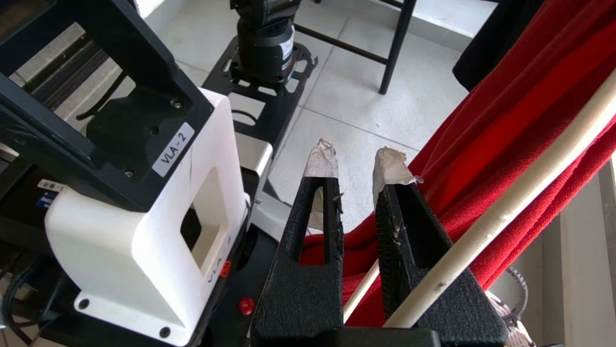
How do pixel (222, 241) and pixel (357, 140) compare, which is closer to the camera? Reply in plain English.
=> Comparing pixel (222, 241) with pixel (357, 140), the nearer to the camera is pixel (222, 241).
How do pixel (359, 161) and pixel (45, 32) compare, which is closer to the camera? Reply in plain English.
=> Comparing pixel (359, 161) with pixel (45, 32), the nearer to the camera is pixel (45, 32).
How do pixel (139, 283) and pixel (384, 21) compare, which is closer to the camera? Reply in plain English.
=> Comparing pixel (139, 283) with pixel (384, 21), the nearer to the camera is pixel (139, 283).
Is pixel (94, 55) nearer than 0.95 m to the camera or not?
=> Nope
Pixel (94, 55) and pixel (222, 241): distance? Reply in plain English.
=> The real-world distance between pixel (94, 55) and pixel (222, 241) is approximately 1.175 m.
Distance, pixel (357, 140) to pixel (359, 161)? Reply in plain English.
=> From pixel (357, 140) to pixel (359, 161) it is 0.084 m.
